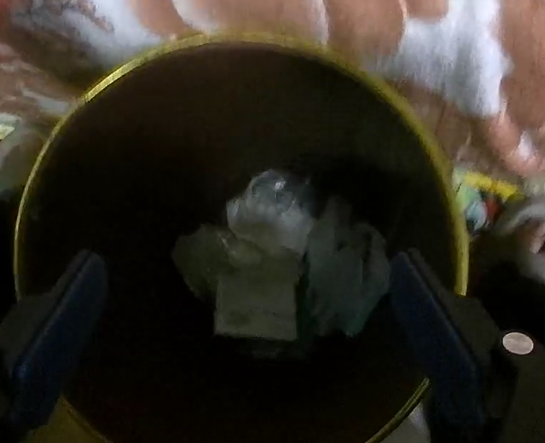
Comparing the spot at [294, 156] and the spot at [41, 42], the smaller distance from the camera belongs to the spot at [41, 42].
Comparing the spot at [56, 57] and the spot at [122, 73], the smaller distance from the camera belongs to the spot at [122, 73].
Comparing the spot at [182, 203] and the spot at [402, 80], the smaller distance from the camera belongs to the spot at [402, 80].
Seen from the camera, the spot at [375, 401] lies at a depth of 0.225 m.
